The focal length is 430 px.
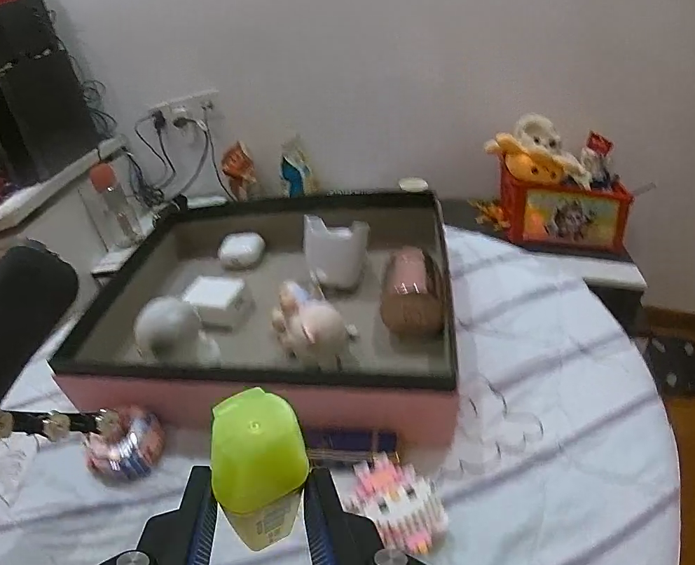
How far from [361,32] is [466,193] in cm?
53.9

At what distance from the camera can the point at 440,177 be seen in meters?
1.23

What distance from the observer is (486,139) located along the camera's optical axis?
1.14 meters

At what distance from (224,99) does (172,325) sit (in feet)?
3.63

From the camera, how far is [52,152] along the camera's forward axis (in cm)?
99.7

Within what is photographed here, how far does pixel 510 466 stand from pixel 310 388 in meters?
0.13

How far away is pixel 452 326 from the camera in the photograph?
24.5 cm

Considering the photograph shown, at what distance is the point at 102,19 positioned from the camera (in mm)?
1014

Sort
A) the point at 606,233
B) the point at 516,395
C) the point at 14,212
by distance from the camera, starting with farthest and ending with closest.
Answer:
the point at 606,233 → the point at 14,212 → the point at 516,395

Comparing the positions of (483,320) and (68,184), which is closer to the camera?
(483,320)

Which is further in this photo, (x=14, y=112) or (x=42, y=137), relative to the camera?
(x=42, y=137)

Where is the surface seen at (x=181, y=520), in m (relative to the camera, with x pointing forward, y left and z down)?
(0.080, 0.036, 0.052)

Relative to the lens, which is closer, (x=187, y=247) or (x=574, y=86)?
(x=187, y=247)

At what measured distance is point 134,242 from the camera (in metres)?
1.17

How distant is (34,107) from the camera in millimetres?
917

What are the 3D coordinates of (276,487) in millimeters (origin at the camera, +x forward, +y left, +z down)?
(99, 17, 51)

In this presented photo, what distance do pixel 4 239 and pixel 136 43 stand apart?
0.71 metres

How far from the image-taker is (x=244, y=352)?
0.32m

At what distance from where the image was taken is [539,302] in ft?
1.12

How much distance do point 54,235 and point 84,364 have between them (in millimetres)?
947

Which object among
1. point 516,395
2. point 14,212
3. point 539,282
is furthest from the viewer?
point 14,212

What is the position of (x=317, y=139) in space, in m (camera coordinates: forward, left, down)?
(1.223, 0.073, -0.422)

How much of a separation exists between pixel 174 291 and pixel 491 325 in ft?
0.97
